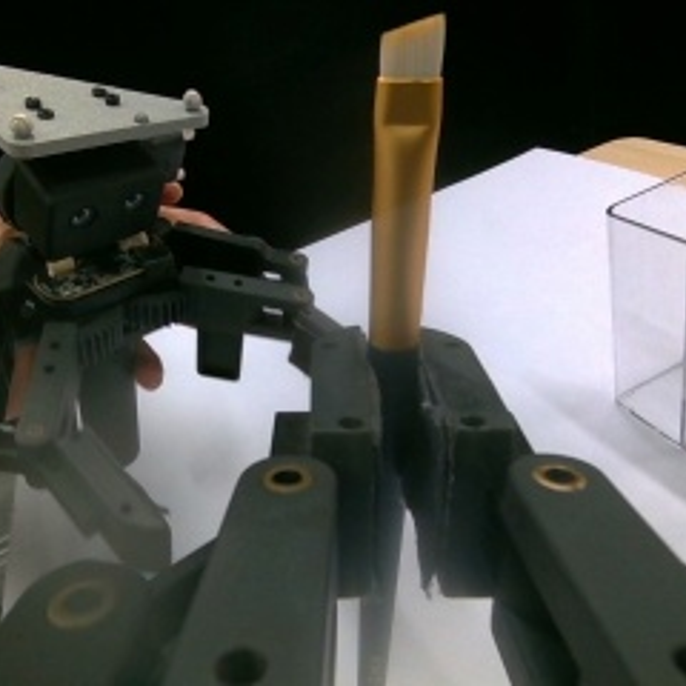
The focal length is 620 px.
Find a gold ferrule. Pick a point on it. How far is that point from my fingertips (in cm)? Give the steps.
Where the fingertips would meet: at (379, 378), depth: about 11.2 cm
Gold ferrule: at (404, 101), depth: about 7.9 cm
Ahead = object depth - fingertip depth = 7.9 - 11.2 = -3.3 cm
Right of the fingertips: about 0.1 cm
Down from the fingertips: about -3.7 cm
Straight-line distance = sqrt(ahead^2 + right^2 + down^2) = sqrt((-3.3)^2 + 0.1^2 + (-3.7)^2) = 5.0 cm
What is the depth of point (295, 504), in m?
0.064
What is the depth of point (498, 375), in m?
0.337
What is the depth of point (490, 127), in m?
1.000
